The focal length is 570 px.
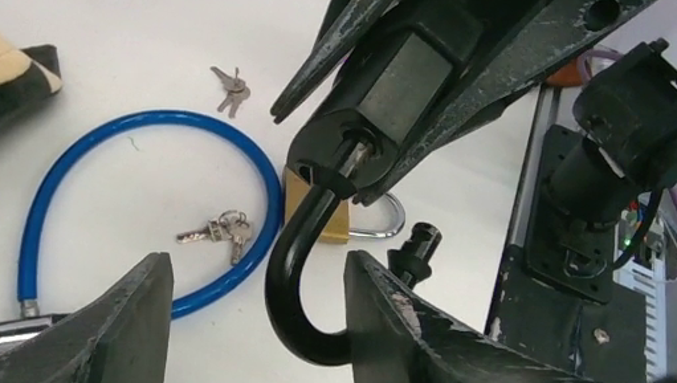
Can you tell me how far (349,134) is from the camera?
148 millimetres

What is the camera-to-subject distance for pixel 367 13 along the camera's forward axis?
162 mm

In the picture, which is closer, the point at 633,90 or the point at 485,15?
the point at 485,15

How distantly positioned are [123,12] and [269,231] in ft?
0.983

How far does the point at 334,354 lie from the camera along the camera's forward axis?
141mm

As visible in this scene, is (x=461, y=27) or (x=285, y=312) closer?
(x=285, y=312)

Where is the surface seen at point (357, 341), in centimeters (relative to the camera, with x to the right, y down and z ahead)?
(0.4, 3.2, 12.5)

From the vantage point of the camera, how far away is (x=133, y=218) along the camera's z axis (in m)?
0.408

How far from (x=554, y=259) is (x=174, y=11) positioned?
1.414 feet

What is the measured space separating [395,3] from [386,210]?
0.321 meters

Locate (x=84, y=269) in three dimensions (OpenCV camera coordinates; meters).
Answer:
(-0.173, 0.053, 0.371)

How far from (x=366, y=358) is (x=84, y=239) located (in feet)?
1.074

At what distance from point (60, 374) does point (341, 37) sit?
4.73 inches

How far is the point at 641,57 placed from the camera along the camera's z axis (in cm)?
42.9

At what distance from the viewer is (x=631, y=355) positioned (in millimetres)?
447

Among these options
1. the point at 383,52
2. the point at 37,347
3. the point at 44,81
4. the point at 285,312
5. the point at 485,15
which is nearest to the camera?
the point at 37,347

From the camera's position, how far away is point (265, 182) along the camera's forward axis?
0.457m

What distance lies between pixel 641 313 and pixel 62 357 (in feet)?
1.607

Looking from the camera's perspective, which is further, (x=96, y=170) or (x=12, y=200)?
(x=96, y=170)

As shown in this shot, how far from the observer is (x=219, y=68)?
0.540 m

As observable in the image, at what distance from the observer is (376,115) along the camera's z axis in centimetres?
14.6

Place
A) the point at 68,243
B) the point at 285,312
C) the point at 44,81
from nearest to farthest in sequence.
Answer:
1. the point at 285,312
2. the point at 68,243
3. the point at 44,81

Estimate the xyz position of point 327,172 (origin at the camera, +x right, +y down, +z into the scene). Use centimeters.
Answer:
(-0.3, -0.5, 14.4)
